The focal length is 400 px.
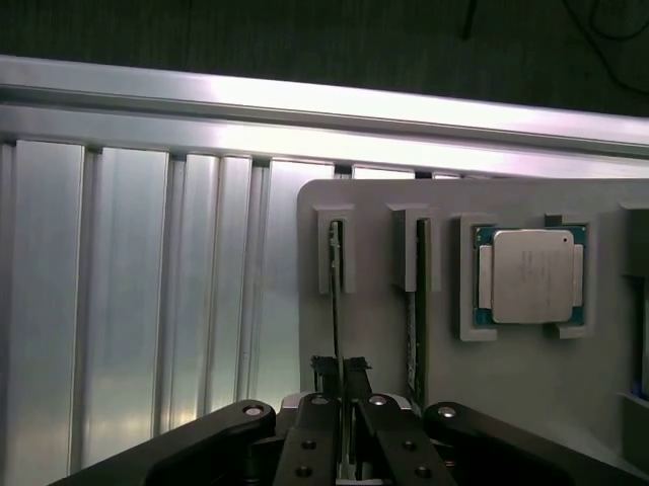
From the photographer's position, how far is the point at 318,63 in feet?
3.337

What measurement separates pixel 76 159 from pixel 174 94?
2.20 inches

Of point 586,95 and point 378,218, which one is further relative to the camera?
point 586,95

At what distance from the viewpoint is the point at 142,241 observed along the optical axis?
0.191 metres

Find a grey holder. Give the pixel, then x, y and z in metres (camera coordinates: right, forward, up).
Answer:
[380, 335], at (0.027, 0.189, -0.042)

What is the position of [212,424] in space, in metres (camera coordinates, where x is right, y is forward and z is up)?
(-0.026, 0.094, -0.042)

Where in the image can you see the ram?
(337, 305)

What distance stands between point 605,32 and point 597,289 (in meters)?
1.233

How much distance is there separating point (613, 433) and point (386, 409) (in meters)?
0.168

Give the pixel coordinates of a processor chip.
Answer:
[532, 276]

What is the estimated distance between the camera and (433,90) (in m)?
1.040

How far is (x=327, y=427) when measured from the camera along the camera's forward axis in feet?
0.304

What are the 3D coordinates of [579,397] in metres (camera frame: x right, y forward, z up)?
(0.127, 0.196, -0.075)

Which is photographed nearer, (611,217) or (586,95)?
(611,217)

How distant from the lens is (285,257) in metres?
0.193

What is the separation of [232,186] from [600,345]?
0.646ft

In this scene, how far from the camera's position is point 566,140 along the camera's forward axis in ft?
0.651

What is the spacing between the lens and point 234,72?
1003mm

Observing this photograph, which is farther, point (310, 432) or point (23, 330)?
point (23, 330)

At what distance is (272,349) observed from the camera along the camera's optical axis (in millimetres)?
195
